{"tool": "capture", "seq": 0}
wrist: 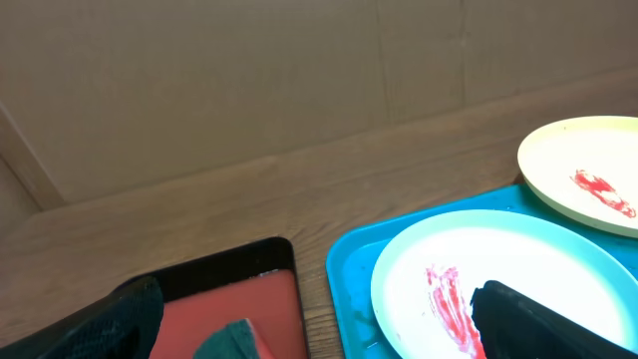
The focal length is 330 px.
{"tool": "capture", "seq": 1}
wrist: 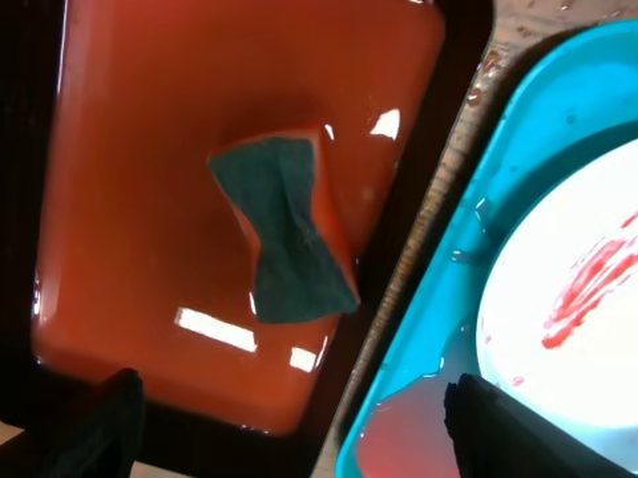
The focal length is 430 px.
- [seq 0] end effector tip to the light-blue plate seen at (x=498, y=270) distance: 0.25 m
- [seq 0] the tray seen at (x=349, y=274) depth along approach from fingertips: 0.17 m
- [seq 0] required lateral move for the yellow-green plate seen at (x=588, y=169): right
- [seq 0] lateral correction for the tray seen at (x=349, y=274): 0.03 m to the right
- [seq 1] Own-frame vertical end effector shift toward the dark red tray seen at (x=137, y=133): up
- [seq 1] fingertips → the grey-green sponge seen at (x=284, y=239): 0.11 m
